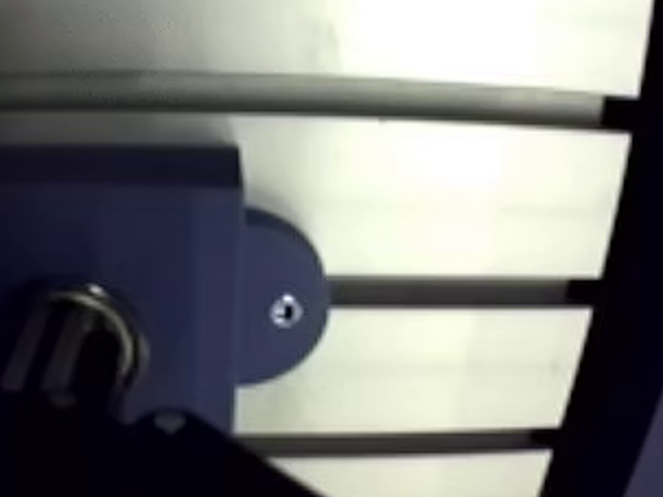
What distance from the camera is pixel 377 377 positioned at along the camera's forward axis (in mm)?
223

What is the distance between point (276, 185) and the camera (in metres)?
0.20

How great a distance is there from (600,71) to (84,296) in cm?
13.0

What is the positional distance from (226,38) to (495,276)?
9.7 cm

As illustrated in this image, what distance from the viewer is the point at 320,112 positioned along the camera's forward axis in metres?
0.19

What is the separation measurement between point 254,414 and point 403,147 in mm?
83

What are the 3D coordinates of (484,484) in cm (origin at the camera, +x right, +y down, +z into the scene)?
(4.8, 7.2, 24.8)

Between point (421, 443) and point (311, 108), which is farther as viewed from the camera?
point (421, 443)

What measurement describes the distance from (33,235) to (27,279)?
10 mm

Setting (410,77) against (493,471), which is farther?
(493,471)

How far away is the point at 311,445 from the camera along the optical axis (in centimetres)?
23.8

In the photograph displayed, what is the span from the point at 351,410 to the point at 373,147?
0.07m

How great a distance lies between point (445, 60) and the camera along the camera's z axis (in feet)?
0.61

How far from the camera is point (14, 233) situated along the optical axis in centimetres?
16.5

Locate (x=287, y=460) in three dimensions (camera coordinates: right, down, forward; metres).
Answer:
(-0.012, 0.060, 0.234)

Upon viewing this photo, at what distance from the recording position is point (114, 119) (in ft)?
0.60

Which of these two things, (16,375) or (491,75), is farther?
(491,75)

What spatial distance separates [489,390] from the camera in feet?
0.76

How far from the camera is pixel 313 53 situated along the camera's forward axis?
0.18m

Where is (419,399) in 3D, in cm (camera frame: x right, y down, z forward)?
(2.4, 4.1, 22.8)

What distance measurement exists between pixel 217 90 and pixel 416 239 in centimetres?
6.0

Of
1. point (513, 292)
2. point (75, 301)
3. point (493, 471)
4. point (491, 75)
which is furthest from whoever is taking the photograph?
point (493, 471)

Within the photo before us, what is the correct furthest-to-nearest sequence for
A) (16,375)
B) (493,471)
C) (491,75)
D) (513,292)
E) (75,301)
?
(493,471), (513,292), (491,75), (75,301), (16,375)
